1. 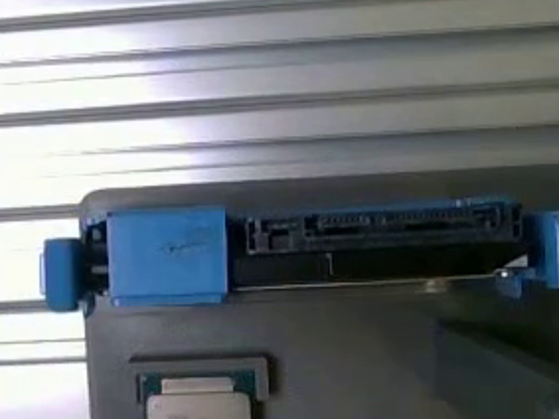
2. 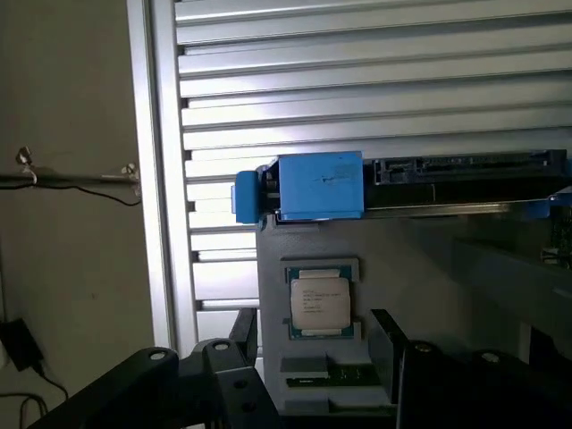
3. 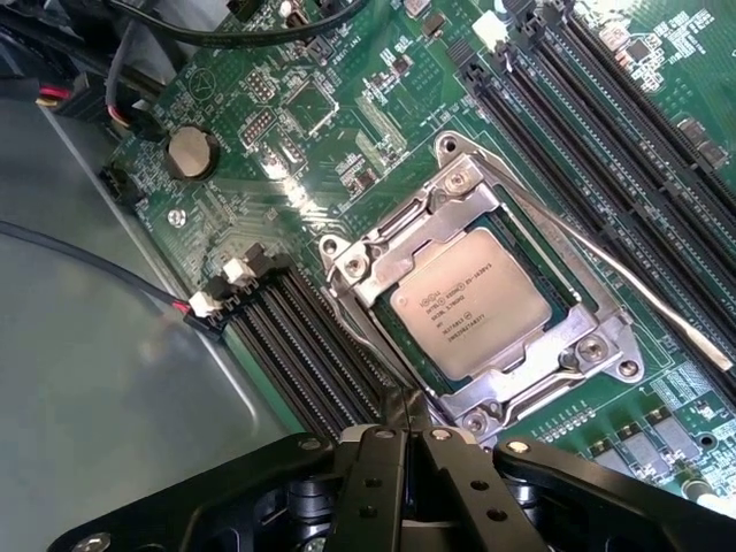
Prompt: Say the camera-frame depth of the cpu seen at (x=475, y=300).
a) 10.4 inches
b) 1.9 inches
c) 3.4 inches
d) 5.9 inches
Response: d

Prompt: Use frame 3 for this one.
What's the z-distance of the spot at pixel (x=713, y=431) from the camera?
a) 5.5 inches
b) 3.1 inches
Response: a

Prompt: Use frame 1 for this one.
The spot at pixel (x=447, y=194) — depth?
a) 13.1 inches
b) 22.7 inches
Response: a

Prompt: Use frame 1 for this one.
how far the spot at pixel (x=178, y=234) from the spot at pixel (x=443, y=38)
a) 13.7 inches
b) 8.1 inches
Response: b

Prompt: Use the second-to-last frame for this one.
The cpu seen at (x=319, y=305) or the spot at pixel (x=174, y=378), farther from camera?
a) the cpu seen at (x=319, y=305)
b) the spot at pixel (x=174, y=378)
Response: a

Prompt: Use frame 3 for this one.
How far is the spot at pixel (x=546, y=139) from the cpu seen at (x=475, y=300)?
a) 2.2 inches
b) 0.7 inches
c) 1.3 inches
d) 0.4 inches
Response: a

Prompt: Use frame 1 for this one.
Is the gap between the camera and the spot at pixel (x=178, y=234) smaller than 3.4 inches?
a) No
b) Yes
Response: a

